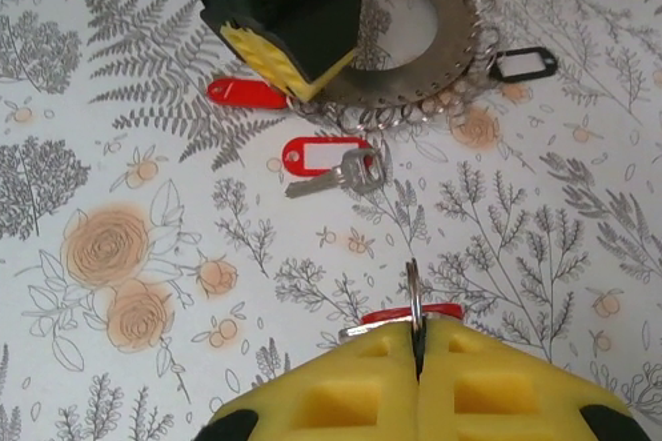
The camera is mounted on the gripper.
Q: Would moving the red tag at 229,91 a bit to the left, as the camera sees it, bring it sideways closer to the small black tag at 549,63?
A: no
Q: Seen from the wrist camera, if the small black tag at 549,63 were carried over to a box held by the gripper, which way would the small black tag at 549,63 move, right or left?
A: left
Q: To remove the red tag at 229,91 from the shot by discarding one half, left or right, which half goes?
A: left
